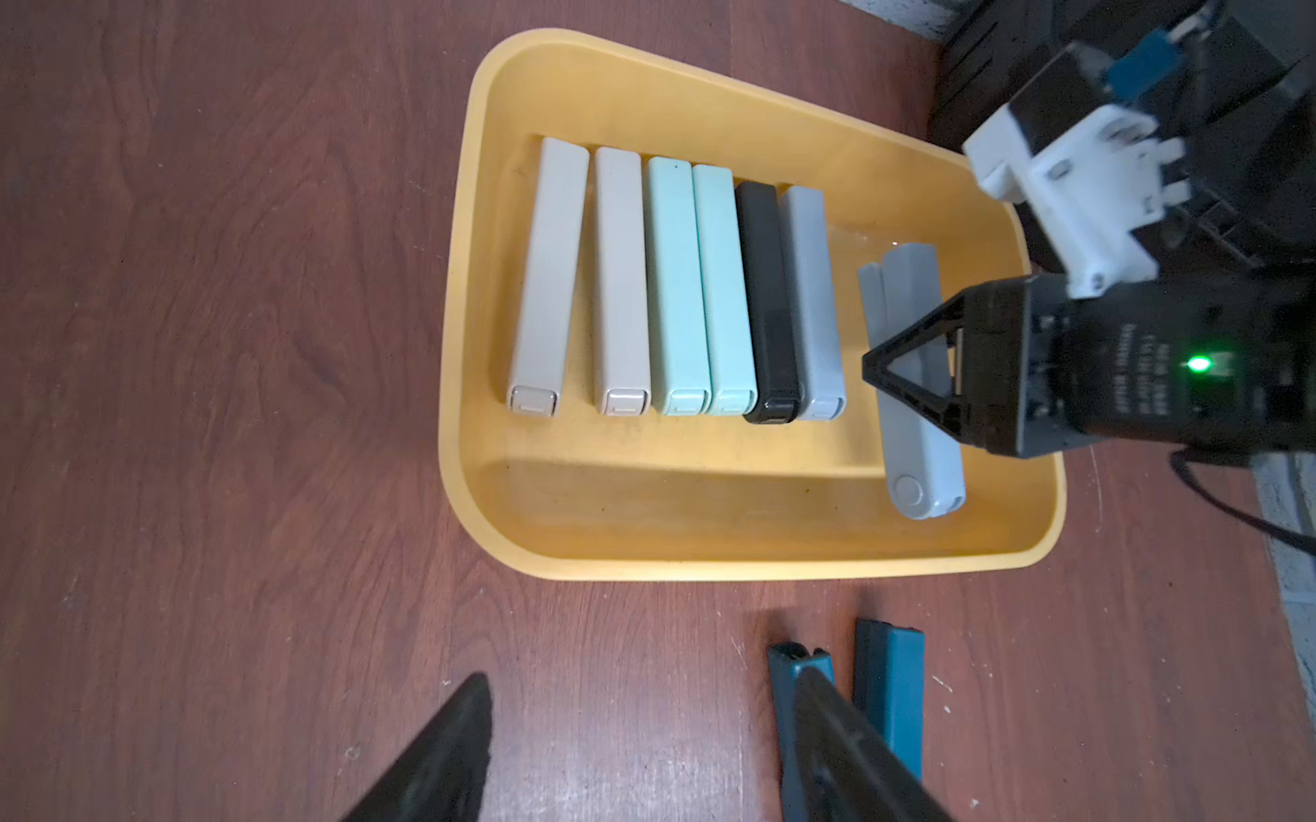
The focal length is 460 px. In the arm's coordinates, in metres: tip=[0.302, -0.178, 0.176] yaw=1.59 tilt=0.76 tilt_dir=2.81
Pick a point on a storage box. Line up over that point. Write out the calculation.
Storage box: pixel (711, 566)
Where the gripper would land: (557, 588)
Offset right in the picture ≈ 0.056 m
Offset up in the picture ≈ 0.014 m
Picture right, in the arm's axes = (cos(yaw), sin(yaw)) = (cos(1.59), sin(1.59)) = (-0.019, 1.000)
Picture up, in the arm's axes = (-sin(yaw), cos(yaw)) = (-1.000, -0.019)
Move = offset right * picture right + offset up * picture up = 0.056 * (-0.019, 1.000) + 0.014 * (-1.000, -0.019) = (-0.015, 0.056) m
Goal = tip + move = (0.302, -0.178) + (-0.015, 0.056) = (0.287, -0.122) m
Length of the move = sqrt((-0.015)^2 + 0.056^2) = 0.058 m
Lined up to begin with (within 0.02 m)? 0.058 >= 0.02, so no
